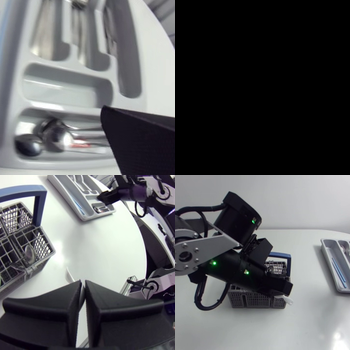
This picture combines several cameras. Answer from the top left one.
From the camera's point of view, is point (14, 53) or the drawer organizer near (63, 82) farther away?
drawer organizer near (63, 82)
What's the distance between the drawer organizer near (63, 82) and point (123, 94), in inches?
4.4
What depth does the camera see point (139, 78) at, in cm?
29.3
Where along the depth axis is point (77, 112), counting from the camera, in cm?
21.9
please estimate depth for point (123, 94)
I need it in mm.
304
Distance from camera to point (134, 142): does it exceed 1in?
yes
